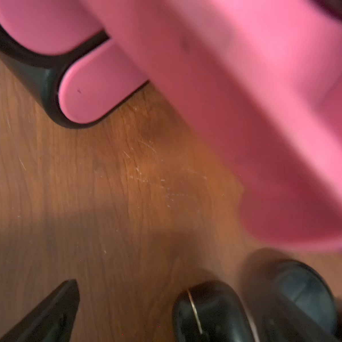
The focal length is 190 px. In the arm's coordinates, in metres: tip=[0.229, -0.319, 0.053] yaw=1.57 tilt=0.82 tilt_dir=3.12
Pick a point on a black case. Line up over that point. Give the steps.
Black case: pixel (206, 314)
Spot straight below the gripper: (164, 273)
Gap right in the picture ≈ 0.025 m
Gap up in the picture ≈ -0.020 m
Picture right, in the arm's axes = (cos(yaw), sin(yaw)) = (cos(1.57), sin(1.57)) = (0.001, 1.000)
Picture up, in the arm's axes = (-sin(yaw), cos(yaw)) = (-1.000, 0.001)
Move = gap right * picture right + gap up * picture up = 0.025 * (0.001, 1.000) + (-0.020) * (-1.000, 0.001) = (0.020, 0.025) m
Goal = tip + move = (0.229, -0.319) + (0.020, 0.025) = (0.249, -0.294) m
Distance to move = sqrt(0.020^2 + 0.025^2) = 0.032 m
Lined up to begin with (within 0.02 m)? 0.032 >= 0.02, so no
